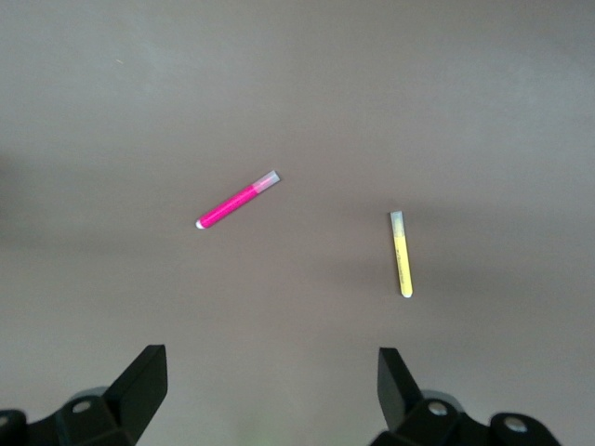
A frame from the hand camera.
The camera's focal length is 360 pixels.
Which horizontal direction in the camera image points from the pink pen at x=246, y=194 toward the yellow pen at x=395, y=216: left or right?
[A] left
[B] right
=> B
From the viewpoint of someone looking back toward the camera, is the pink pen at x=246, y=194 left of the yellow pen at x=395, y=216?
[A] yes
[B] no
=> B
